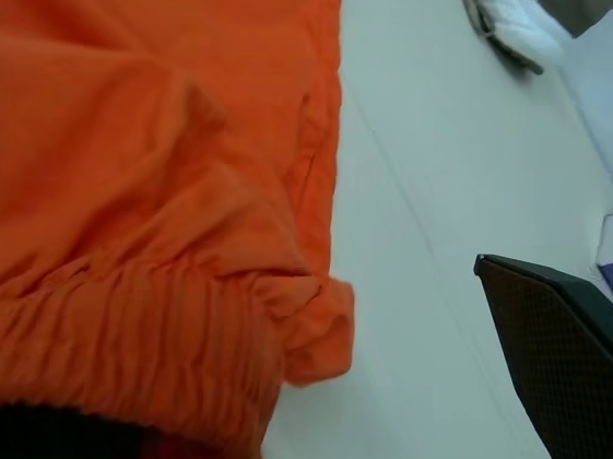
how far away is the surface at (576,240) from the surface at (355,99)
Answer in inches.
12.0

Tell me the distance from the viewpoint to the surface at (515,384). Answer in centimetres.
8.9

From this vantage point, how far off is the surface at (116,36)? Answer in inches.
5.8

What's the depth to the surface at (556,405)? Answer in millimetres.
74

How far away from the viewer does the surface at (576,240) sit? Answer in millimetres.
421

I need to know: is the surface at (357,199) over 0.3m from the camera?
no

